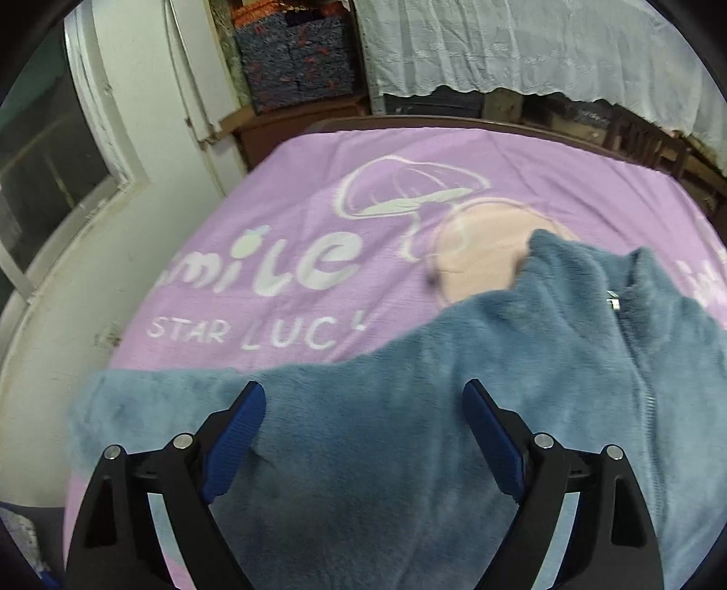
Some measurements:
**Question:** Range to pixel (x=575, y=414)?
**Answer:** 10.6 cm

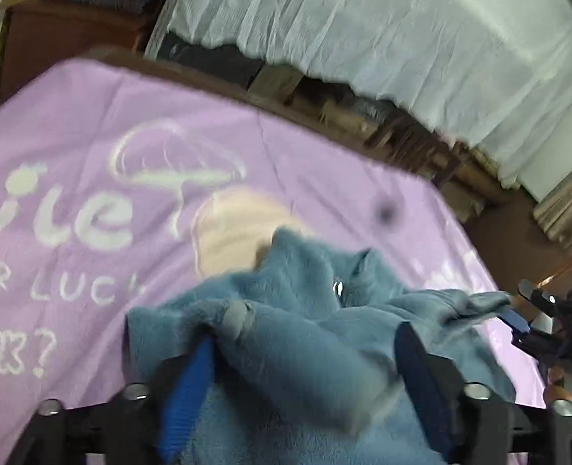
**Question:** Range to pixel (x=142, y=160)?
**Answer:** 31.0 cm

